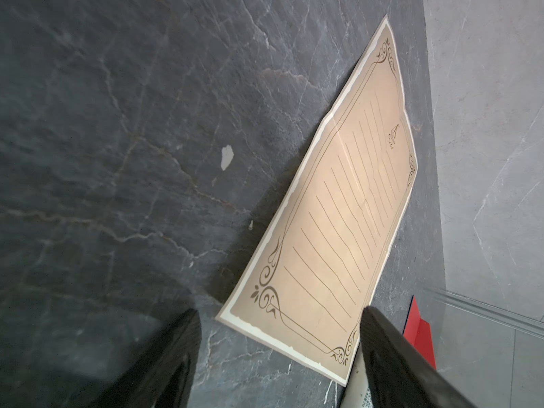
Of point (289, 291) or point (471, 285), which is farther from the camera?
point (471, 285)

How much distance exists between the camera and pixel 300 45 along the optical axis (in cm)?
12.5

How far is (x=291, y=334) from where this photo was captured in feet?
0.490

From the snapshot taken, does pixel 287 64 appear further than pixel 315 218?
No

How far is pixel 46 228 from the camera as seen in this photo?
2.58 inches

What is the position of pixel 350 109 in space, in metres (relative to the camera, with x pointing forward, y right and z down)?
(0.169, 0.060, -0.067)

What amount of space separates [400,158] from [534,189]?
341 mm

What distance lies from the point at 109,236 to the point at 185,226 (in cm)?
2.5

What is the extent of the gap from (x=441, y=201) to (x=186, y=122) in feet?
2.000

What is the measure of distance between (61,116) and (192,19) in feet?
0.178

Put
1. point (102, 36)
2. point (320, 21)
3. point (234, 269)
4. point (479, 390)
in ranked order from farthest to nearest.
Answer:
point (479, 390) → point (320, 21) → point (234, 269) → point (102, 36)

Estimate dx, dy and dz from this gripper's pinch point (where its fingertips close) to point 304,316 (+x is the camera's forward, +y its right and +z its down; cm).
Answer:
(6.3, 2.0, 2.5)

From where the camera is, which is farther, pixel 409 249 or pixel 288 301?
pixel 409 249

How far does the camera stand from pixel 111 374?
8.2cm

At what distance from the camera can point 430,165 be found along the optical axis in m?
0.380

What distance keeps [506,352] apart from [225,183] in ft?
3.442

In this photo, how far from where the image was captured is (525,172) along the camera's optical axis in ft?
1.222

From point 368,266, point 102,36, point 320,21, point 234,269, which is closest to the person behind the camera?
point 102,36

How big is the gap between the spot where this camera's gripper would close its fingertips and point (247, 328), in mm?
26

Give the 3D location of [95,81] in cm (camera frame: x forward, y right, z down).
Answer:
(6.8, -5.2, -3.4)

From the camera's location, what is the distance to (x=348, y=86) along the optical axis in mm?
161

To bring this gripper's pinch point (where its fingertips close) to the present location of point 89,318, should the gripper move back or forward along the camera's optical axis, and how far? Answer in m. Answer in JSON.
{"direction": "back", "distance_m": 0.021}

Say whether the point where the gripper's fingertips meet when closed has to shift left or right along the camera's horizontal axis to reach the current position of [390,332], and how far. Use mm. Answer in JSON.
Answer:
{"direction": "right", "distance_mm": 37}

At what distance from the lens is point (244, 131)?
10.6 cm

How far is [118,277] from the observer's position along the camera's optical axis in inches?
3.11

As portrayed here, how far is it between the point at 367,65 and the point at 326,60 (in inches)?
2.28

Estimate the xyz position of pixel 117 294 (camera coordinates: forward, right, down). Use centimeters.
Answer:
(7.9, -5.1, 2.8)
